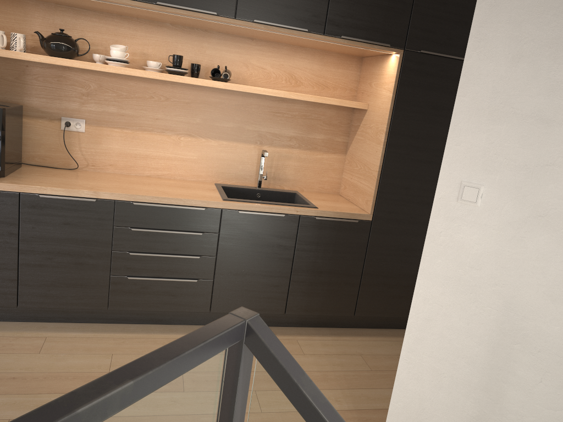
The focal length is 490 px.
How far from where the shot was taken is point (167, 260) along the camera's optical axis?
297 cm

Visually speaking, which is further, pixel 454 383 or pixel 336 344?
pixel 336 344

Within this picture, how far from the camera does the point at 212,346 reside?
3.40ft

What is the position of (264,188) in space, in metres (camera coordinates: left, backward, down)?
(0.12, -3.54, -0.16)

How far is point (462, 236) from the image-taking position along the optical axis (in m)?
1.80

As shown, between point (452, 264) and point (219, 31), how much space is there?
221 centimetres

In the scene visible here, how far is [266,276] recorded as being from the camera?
3.15 metres

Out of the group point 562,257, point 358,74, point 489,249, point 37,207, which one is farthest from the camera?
point 358,74

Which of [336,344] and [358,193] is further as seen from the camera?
[358,193]

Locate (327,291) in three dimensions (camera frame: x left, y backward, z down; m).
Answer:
(-0.31, -3.29, 0.54)

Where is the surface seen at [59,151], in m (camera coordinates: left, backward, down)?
(1.47, -3.23, -0.39)

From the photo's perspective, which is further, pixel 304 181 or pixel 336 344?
pixel 304 181

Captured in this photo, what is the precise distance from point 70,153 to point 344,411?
2.36 m

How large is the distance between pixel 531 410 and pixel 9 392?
224cm

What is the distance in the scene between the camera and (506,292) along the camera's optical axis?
68.7 inches

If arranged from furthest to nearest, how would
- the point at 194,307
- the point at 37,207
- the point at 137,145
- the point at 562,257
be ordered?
the point at 137,145
the point at 194,307
the point at 37,207
the point at 562,257

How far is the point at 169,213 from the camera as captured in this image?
9.53 ft

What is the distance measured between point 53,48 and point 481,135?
7.99 feet

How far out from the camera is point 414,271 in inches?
134

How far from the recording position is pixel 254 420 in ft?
3.89

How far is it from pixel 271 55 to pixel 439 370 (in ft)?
7.75

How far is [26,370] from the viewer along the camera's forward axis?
2464 millimetres

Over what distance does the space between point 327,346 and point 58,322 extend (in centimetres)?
168
